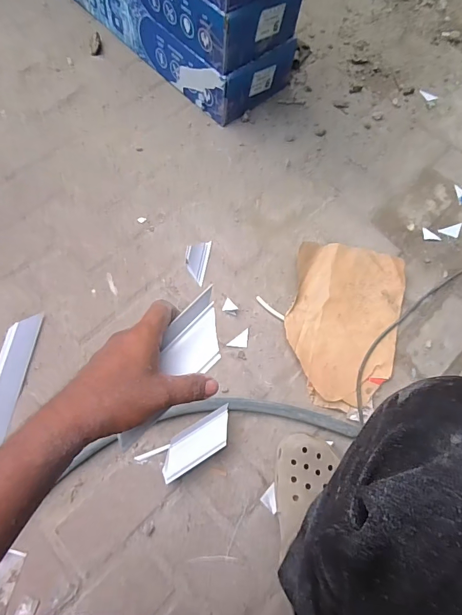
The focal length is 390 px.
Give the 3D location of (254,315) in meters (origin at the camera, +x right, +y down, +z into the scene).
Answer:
(0.046, 0.016, 0.767)

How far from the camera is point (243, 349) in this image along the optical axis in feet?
2.468

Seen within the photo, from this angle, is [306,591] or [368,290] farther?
[368,290]

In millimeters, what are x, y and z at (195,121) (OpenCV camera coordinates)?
(-86, -451, 952)

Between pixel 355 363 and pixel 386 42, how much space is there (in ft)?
3.042

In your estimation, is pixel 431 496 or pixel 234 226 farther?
pixel 234 226

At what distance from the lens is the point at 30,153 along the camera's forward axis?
91.8 centimetres

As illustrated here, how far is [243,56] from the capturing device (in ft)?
3.120

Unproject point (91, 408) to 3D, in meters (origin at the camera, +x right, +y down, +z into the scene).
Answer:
(-0.107, 0.078, 0.302)

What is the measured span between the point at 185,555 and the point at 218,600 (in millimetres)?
80

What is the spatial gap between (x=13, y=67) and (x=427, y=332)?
1.183 m

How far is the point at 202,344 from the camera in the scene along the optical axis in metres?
0.387

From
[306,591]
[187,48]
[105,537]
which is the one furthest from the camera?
[187,48]

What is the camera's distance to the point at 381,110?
97.6 cm

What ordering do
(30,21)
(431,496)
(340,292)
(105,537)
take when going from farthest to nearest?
(30,21), (340,292), (105,537), (431,496)

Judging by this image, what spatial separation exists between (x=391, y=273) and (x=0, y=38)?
1.163 m

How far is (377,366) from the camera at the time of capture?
2.394ft

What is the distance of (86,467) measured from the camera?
669mm

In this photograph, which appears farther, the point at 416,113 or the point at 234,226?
the point at 416,113

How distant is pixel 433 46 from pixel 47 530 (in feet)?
4.655

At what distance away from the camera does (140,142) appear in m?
0.930

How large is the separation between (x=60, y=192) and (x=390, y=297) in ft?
2.419

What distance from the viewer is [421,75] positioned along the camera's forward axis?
39.91 inches
